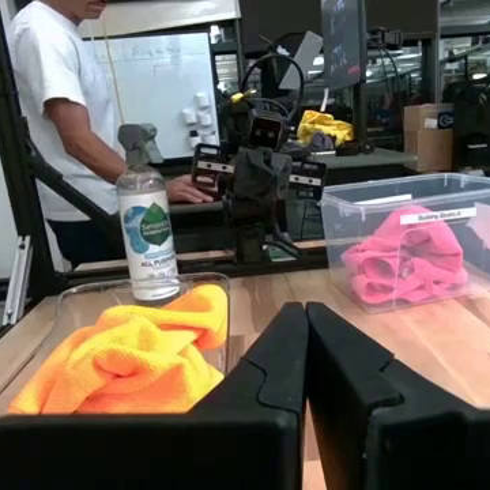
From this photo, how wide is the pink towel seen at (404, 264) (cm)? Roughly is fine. ~14cm.
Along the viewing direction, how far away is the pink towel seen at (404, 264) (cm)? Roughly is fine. ~55cm.
